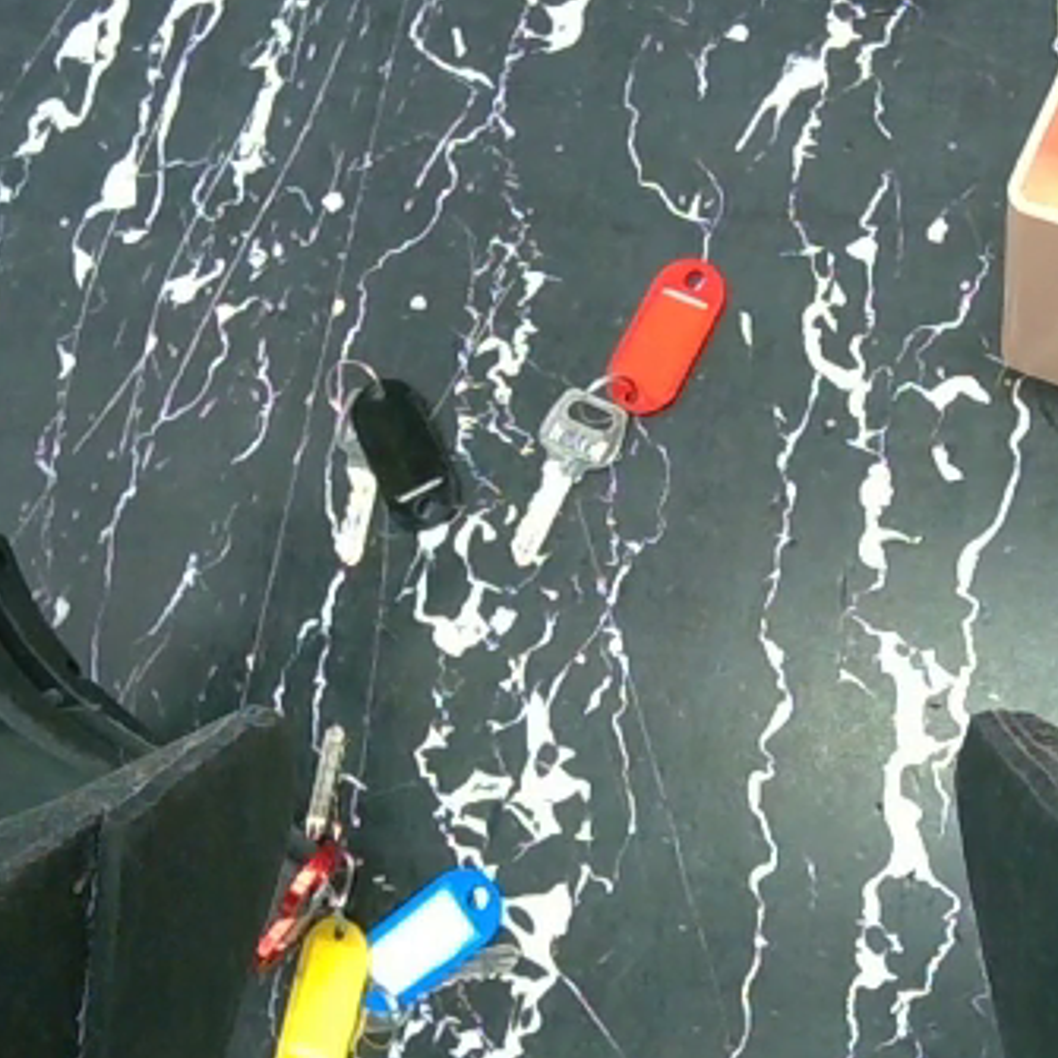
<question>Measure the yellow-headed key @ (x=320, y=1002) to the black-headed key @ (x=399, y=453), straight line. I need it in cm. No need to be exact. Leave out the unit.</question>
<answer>15</answer>
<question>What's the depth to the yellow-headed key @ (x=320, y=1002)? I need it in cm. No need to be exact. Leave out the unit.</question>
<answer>33</answer>
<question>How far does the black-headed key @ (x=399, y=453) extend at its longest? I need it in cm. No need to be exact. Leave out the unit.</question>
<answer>5</answer>
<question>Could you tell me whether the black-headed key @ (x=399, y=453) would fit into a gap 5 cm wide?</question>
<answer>yes</answer>
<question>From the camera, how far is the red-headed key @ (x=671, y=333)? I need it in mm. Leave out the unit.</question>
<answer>353</answer>
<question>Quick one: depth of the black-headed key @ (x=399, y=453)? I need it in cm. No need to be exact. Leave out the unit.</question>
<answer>36</answer>
